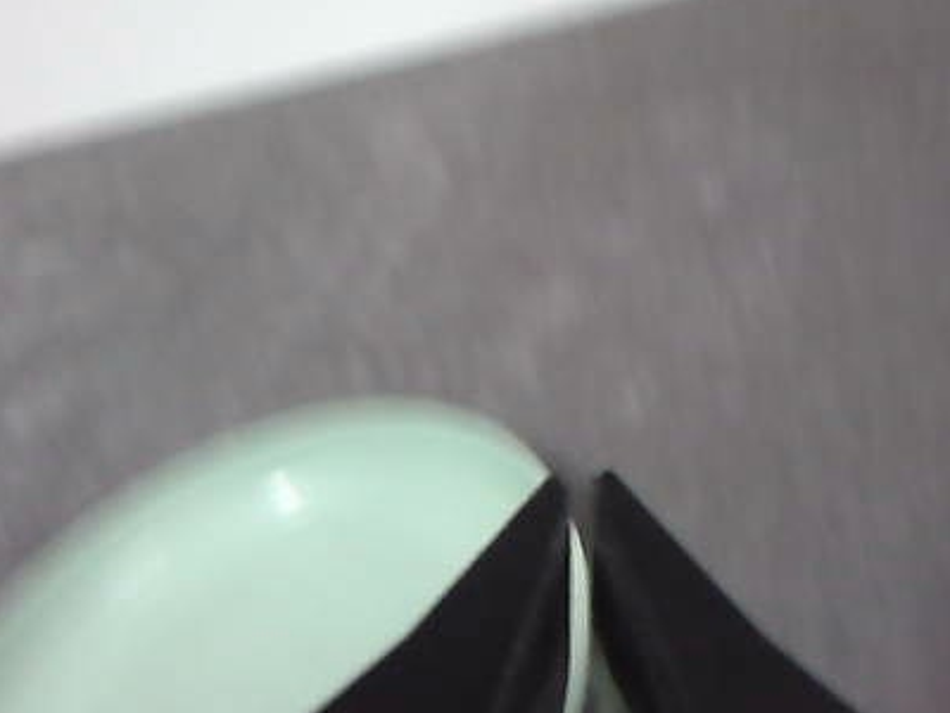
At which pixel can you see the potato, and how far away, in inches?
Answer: Not visible
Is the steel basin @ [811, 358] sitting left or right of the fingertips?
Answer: Steel basin not visible
